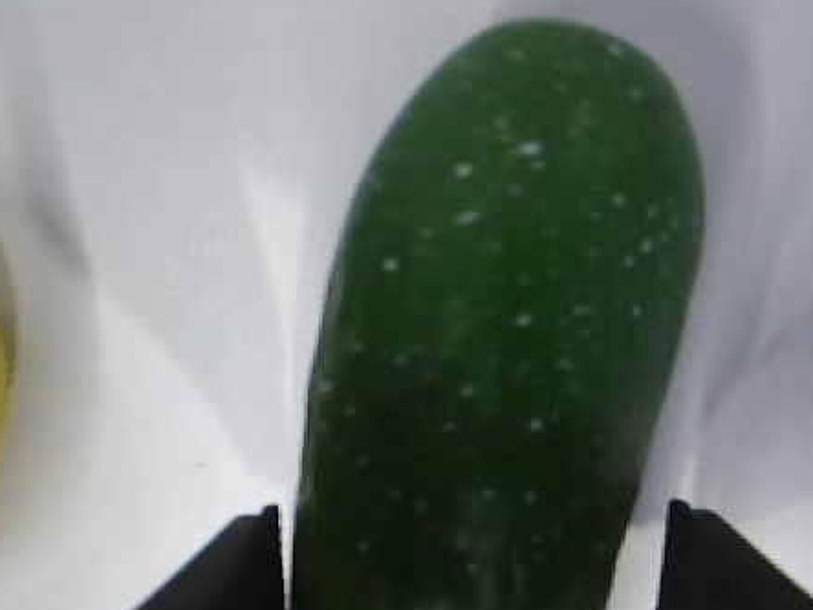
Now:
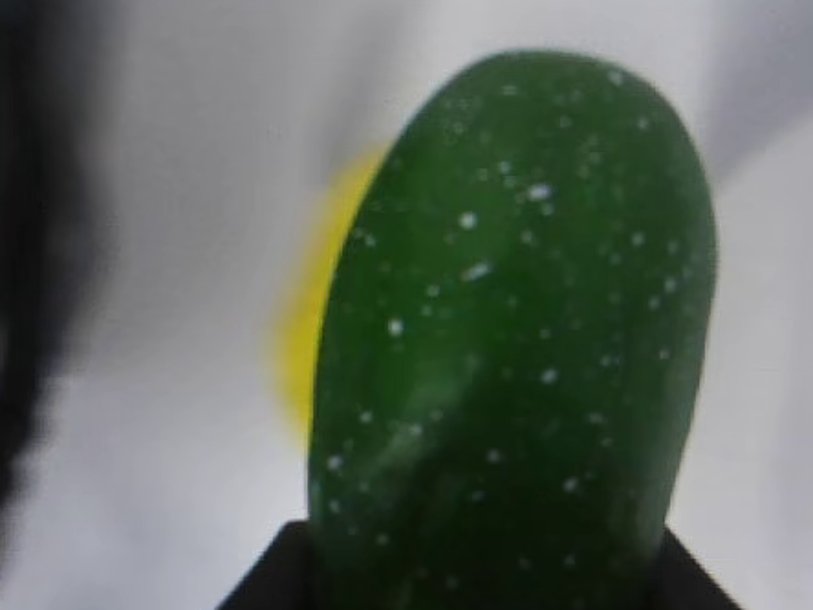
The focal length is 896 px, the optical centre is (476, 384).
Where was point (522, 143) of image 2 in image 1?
moved
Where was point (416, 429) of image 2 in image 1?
moved
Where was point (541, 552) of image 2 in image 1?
moved
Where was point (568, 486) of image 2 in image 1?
moved
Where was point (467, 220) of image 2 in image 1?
moved
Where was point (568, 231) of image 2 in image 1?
moved
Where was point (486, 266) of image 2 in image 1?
moved
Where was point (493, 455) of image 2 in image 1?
moved
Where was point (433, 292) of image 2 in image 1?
moved
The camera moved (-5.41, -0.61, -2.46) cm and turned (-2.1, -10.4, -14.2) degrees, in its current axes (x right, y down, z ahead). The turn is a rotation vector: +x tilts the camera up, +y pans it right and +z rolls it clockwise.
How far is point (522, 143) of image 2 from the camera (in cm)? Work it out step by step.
Same point in image 1: it moved, so can't triangulate
Depth ≈ 8.1 cm
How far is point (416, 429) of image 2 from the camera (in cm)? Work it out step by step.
Same point in image 1: it moved, so can't triangulate
Depth ≈ 8.4 cm
